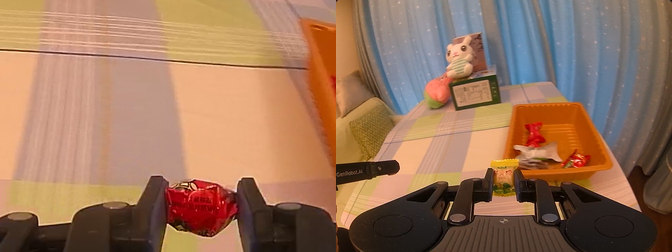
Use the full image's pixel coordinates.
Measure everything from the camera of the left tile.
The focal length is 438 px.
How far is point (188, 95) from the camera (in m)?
0.457
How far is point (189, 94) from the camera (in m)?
0.457
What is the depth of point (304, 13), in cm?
67.1
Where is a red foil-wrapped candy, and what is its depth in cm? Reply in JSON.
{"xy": [199, 207], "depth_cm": 13.1}
